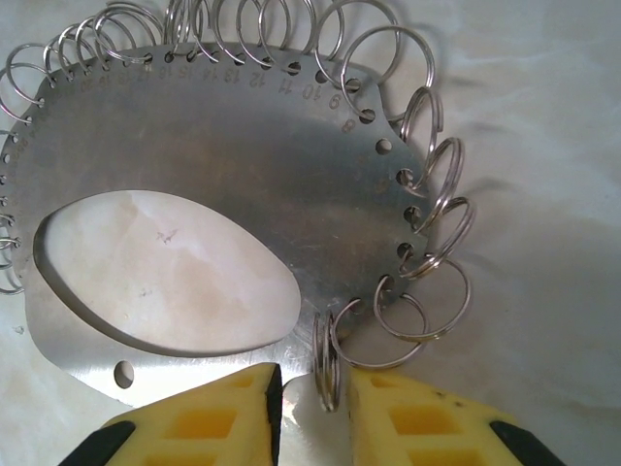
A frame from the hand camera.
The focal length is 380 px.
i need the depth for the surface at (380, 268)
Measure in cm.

10 cm

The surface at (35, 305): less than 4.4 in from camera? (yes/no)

No

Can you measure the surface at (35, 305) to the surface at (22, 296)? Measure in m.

0.01 m

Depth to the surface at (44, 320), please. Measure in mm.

145 mm

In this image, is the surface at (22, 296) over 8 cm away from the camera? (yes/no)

Yes

